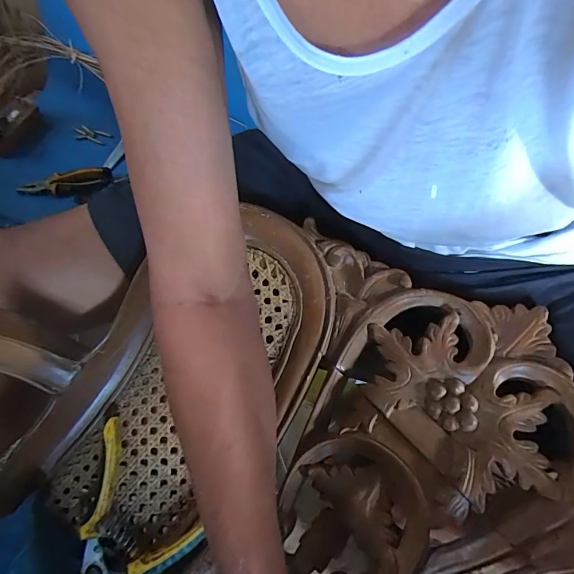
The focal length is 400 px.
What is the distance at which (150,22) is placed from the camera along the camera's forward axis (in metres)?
0.201

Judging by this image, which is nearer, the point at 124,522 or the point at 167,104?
the point at 167,104

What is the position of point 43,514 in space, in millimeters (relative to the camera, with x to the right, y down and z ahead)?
(-216, 201, 352)

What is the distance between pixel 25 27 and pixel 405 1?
0.984 m

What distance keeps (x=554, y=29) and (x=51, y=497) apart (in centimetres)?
50.7

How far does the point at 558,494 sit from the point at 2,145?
3.074 feet

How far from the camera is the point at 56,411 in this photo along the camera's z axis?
379mm

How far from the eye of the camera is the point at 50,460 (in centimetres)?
37.7

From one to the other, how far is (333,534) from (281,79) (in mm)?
356

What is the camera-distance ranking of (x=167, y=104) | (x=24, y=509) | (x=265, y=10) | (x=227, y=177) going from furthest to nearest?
(x=24, y=509) → (x=227, y=177) → (x=167, y=104) → (x=265, y=10)

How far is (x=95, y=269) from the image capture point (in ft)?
1.341

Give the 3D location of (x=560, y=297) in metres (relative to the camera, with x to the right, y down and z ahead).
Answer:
(0.249, 0.009, 0.371)

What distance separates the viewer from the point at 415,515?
333mm

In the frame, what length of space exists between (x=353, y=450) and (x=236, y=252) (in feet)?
0.684

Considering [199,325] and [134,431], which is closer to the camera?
[199,325]

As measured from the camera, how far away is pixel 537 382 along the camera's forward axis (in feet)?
1.140

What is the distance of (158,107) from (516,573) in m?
0.398

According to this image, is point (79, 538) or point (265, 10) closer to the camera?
point (265, 10)

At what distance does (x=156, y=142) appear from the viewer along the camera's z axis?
9.07 inches

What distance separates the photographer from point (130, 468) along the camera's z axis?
0.384 meters

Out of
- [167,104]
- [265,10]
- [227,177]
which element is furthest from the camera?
[227,177]

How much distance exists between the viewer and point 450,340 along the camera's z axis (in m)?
0.371

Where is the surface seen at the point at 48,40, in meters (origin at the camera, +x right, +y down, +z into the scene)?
(-0.496, -0.514, 0.822)
